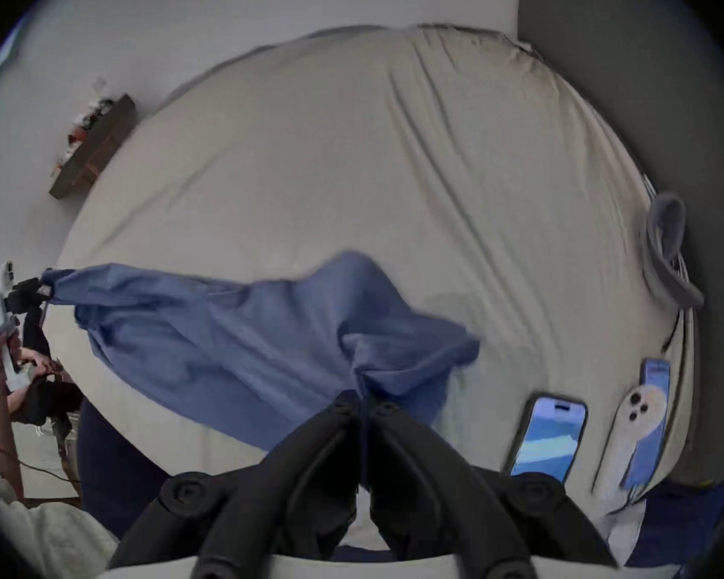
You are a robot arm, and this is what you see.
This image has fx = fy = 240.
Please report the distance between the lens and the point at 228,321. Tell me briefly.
The point at 228,321 lies at roughly 22.3 cm from the camera.

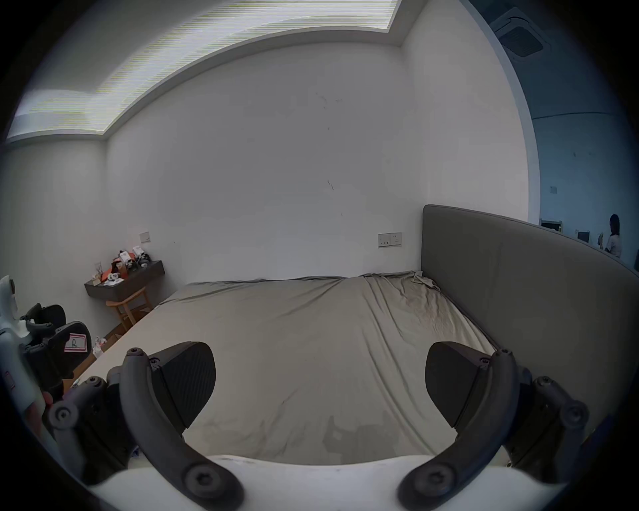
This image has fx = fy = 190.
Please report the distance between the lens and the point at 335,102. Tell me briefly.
The point at 335,102 lies at roughly 100.5 cm from the camera.

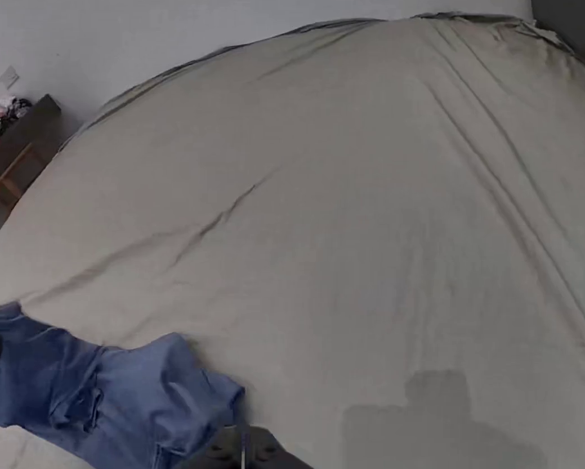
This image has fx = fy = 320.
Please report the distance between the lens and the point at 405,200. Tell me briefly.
The point at 405,200 lies at roughly 39.5 cm from the camera.

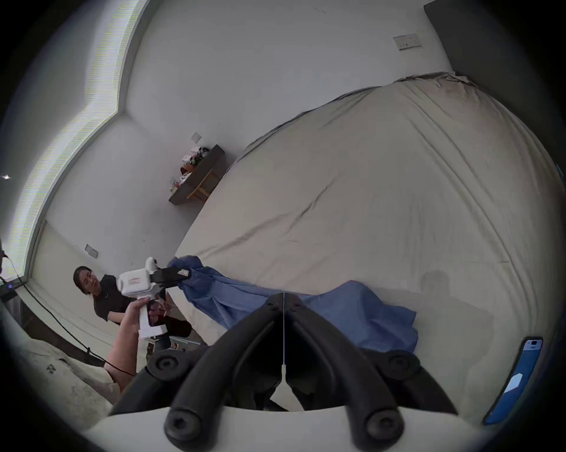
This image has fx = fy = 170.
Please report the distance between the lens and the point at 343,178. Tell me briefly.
The point at 343,178 lies at roughly 45.0 cm from the camera.

